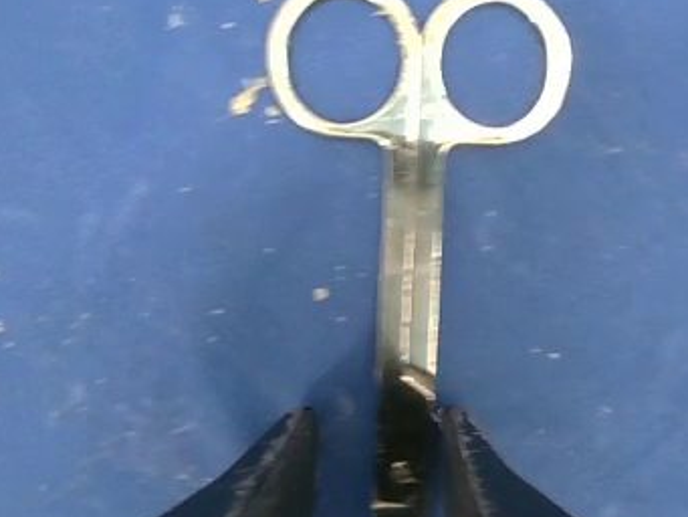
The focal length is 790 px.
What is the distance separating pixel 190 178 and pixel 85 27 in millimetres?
31

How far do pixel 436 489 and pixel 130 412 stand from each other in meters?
0.059

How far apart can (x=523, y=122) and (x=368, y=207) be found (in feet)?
0.103

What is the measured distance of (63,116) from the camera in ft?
0.475

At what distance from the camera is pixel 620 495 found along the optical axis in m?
0.143

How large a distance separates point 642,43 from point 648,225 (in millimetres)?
32

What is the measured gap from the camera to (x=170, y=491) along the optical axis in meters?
0.150

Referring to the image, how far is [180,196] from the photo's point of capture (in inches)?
5.69

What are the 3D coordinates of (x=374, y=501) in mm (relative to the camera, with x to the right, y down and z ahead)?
(6, 46, 146)

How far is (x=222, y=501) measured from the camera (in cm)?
9.8

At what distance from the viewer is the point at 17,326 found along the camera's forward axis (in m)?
0.149

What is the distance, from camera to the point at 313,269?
144 mm

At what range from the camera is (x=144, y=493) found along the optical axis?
0.493ft

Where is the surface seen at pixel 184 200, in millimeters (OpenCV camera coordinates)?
(-28, -10, 144)

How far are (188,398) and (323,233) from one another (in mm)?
40

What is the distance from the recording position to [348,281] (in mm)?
144

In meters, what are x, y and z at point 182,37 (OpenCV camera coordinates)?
(-0.028, -0.038, 0.142)
